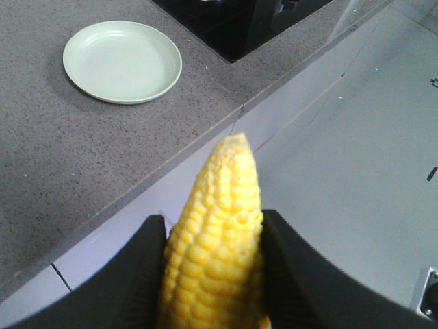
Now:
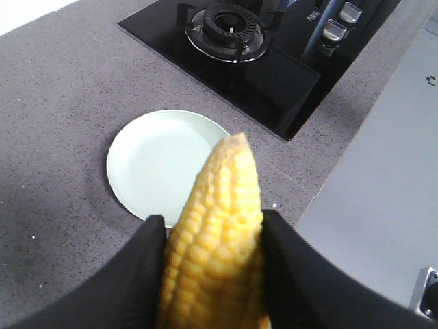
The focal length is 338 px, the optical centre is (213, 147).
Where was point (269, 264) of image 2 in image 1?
on the gripper
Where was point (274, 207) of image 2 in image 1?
[204, 106]
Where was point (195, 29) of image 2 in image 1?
out of view
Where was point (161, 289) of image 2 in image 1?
on the gripper
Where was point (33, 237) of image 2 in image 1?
out of view
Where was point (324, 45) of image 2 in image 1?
out of view
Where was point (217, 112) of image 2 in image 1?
[174, 34]
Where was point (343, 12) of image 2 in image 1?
out of view
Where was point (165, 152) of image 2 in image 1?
[118, 53]
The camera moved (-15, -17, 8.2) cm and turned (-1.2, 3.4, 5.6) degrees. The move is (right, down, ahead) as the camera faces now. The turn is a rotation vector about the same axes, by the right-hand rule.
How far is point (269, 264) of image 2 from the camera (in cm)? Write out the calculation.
Match in image 1: it moves with the camera, so can't triangulate
Depth ≈ 10.4 cm
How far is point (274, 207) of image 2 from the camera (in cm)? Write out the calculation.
Match in image 1: (204, 106)
Lens distortion: small
Corrected for the turn = (204, 106) rotated by (1.2, -3.4, -5.6) degrees = (180, 101)
Disparity in y = 101 − 207 = -106 px
Pixels from centre = 101 − 147 = -46 px
Depth = (focal length × move down − pixels from centre × move ahead) ÷ disparity = (338 × (-17) − (-46) × 8.2) ÷ (-106) = (-5746 − (-377.2)) ÷ (-106) = -5368.8 ÷ (-106) = 50.6 cm
